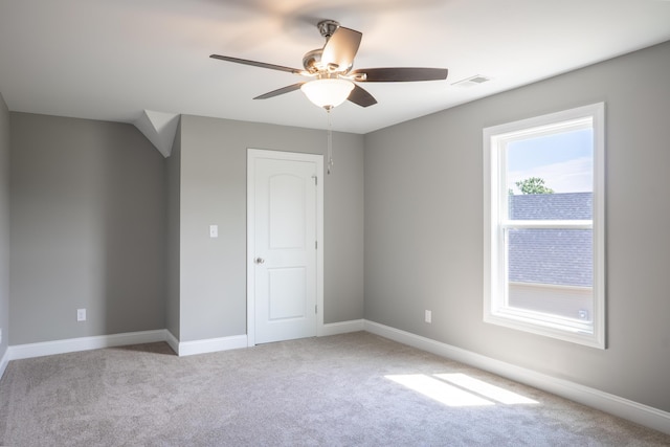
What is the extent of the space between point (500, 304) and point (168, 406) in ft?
8.94

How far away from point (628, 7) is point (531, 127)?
4.26ft

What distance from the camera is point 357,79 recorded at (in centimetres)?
248

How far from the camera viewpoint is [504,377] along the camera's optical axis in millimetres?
3750

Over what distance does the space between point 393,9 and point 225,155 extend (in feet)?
9.15

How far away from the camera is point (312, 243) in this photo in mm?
5219

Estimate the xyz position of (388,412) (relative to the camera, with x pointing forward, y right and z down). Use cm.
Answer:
(308, 36, 127)

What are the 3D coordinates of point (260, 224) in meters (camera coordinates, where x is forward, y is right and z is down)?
(4.89, -0.80, 0.01)

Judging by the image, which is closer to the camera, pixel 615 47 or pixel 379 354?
pixel 615 47

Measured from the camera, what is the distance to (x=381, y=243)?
5258 millimetres

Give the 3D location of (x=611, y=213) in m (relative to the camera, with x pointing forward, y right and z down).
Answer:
(3.04, 1.83, -0.07)

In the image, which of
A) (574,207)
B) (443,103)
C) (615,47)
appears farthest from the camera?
(443,103)

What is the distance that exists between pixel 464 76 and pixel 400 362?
98.7 inches

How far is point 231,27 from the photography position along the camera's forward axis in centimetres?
254

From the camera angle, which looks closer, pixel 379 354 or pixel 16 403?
pixel 16 403

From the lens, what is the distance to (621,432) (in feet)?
9.11

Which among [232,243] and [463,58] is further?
[232,243]

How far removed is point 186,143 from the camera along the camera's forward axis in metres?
4.50

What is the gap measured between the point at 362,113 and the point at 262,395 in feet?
8.82

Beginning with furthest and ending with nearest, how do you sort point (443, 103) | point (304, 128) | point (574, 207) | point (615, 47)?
point (304, 128), point (443, 103), point (574, 207), point (615, 47)

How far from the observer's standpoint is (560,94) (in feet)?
11.0

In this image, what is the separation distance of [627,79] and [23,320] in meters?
5.40

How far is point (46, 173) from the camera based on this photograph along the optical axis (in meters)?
4.52
